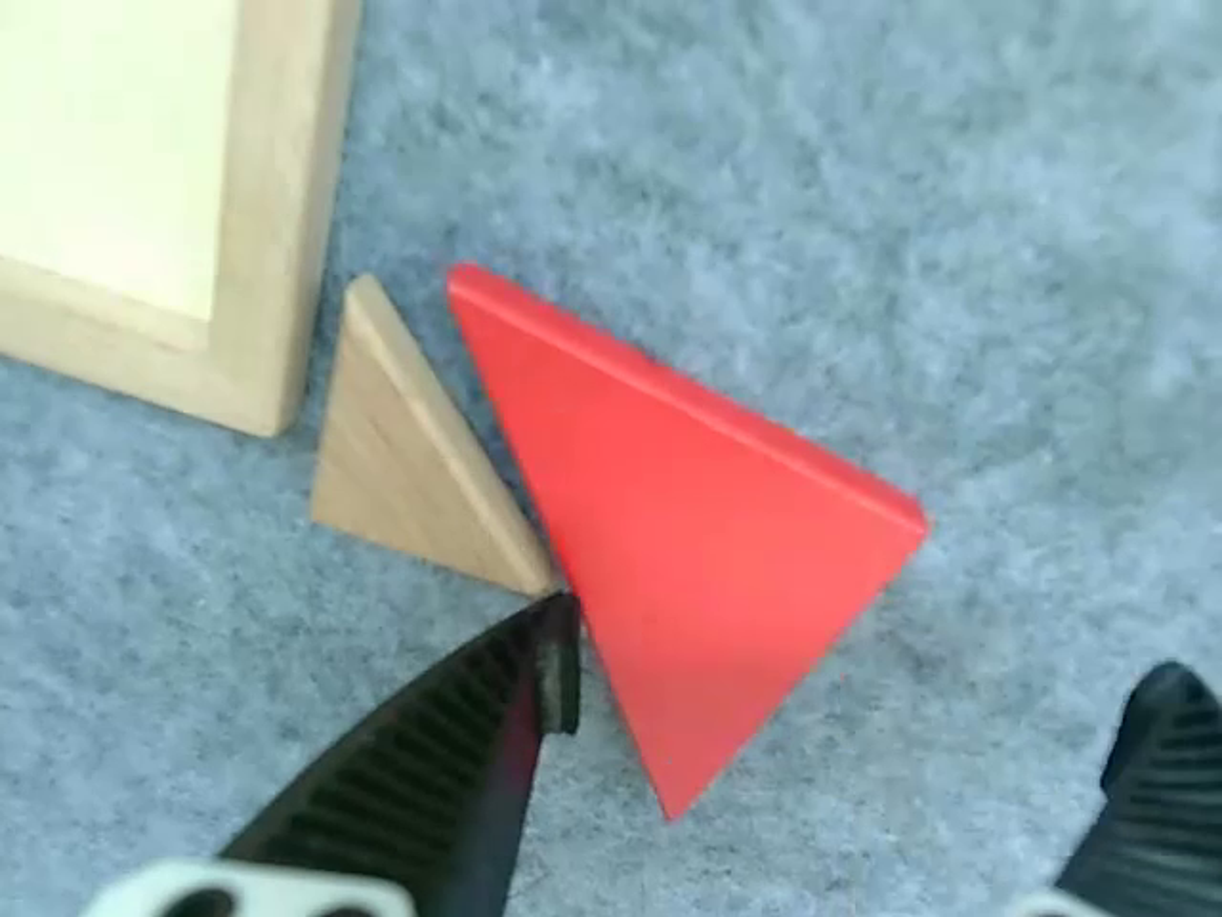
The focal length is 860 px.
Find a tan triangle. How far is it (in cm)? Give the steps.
Position in the image: (411, 470)
Edges: (317, 521), (467, 426)
Size in pixels = sqrt((467 - 317)**2 + (521 - 426)**2) = 178 px
Actual size ~ 2.5 cm
Depth = focal length * actual size / size in pixels = 860 * 2.5 / 178 = 12.1 cm
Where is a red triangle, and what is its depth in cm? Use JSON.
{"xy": [699, 554], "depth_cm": 11.2}
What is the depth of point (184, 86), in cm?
9.7
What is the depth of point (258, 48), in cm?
8.9
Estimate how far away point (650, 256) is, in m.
0.105
